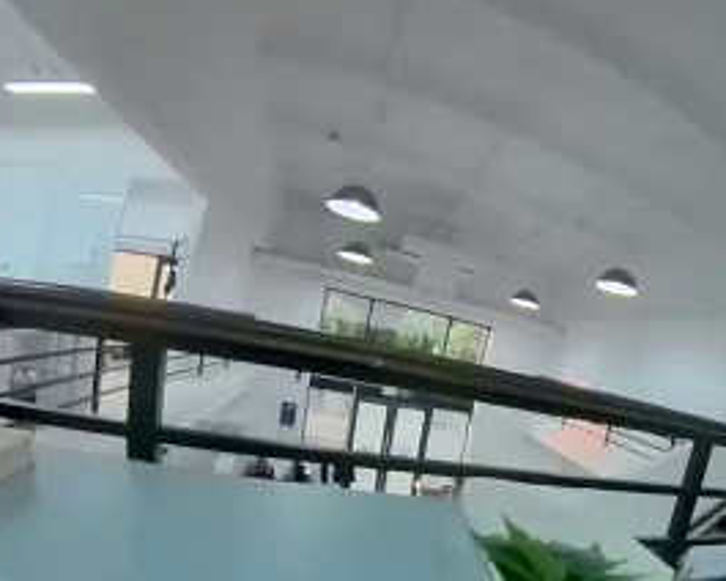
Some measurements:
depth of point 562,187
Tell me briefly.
In camera coordinates, point 562,187 has a depth of 494.5 cm.
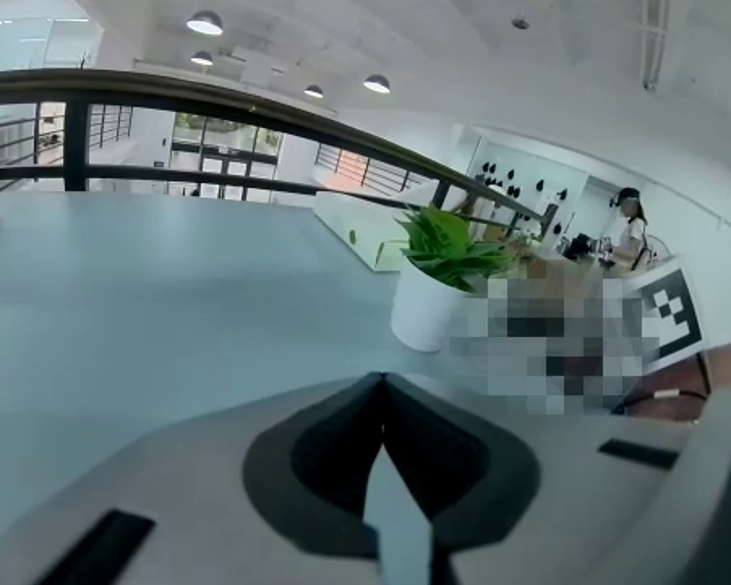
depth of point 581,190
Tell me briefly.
In camera coordinates, point 581,190 has a depth of 362.7 cm.
